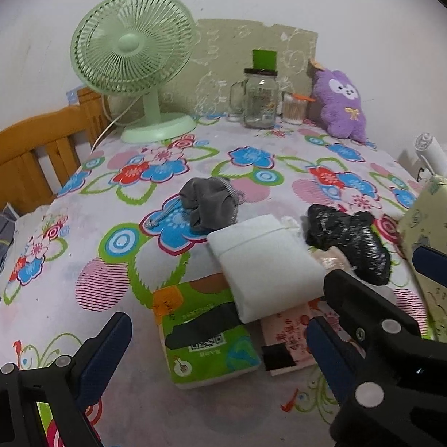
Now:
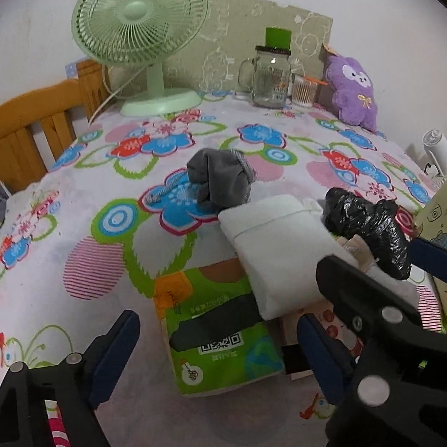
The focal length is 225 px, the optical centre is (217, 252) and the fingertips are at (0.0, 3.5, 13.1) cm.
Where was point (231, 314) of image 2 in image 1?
[216, 319]
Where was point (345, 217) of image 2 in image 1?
[323, 231]
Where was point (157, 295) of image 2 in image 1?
[155, 305]
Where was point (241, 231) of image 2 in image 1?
[225, 249]
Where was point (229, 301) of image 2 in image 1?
[214, 308]
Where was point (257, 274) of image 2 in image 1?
[236, 286]
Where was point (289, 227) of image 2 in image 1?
[267, 244]
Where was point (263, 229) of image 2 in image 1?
[244, 247]
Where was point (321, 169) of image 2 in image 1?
[306, 186]
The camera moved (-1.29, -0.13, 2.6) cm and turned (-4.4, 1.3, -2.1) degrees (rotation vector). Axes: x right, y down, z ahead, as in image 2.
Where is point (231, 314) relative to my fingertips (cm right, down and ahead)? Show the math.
Same point in image 1: (216, 319)
Lens distortion: small
With the camera's turn undone = (216, 319) rotated by (4.4, -1.3, 2.1) degrees = (209, 300)
Shift in x = 209 - 231 = -22 px
Pixels from centre = 209 - 217 = -8 px
Depth = (focal length * move right - pixels from centre * move ahead) / shift = (225 * (-1.29) - (-8) * 2.6) / (-22) = (-290.25 - (-20.8)) / (-22) = -269.45 / (-22) = 12.2 cm
Right of the camera = (x - centre x) * depth / focal length = (231 - 217) * 12.2 / 225 = 0.8 cm
Down from the camera = (y - centre y) * depth / focal length = (314 - 252) * 12.2 / 225 = 3.4 cm
Offset = (right, down, depth) - fingertips = (0.8, 3.4, 12.2) - (0.0, 3.5, 13.1) = (0.8, -0.1, -0.9) cm
Between the fingers? yes
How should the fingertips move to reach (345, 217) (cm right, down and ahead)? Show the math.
Same point in image 1: (323, 231)
Lens distortion: too large to triangulate
Depth by eye: about 16.5 cm
Right of the camera: about 10.7 cm
Down from the camera: about -2.9 cm
Offset = (right, down, depth) - fingertips = (10.7, -2.9, 16.5) - (0.0, 3.5, 13.1) = (10.7, -6.4, 3.4) cm
Between the fingers? no
